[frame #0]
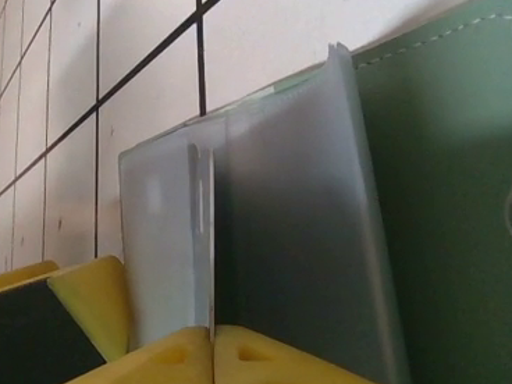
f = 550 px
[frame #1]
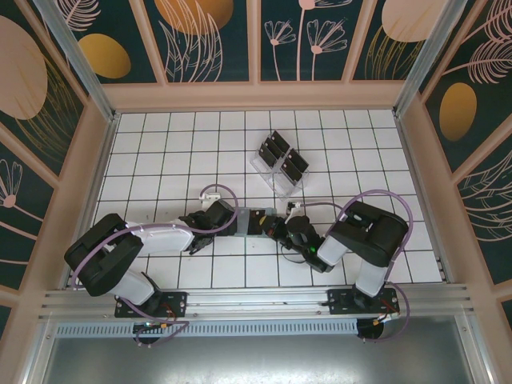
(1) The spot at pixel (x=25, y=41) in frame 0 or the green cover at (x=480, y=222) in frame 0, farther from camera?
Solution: spot at pixel (x=25, y=41) in frame 0
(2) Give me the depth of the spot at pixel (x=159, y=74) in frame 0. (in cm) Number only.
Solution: 19.3
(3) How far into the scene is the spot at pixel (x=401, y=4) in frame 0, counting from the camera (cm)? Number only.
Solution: 10.2
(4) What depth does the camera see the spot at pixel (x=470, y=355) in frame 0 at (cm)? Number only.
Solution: 8.8
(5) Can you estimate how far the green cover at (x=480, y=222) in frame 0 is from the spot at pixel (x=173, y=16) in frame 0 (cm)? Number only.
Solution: 13.3
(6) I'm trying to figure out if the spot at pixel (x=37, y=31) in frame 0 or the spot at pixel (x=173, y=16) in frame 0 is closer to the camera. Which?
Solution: spot at pixel (x=173, y=16) in frame 0
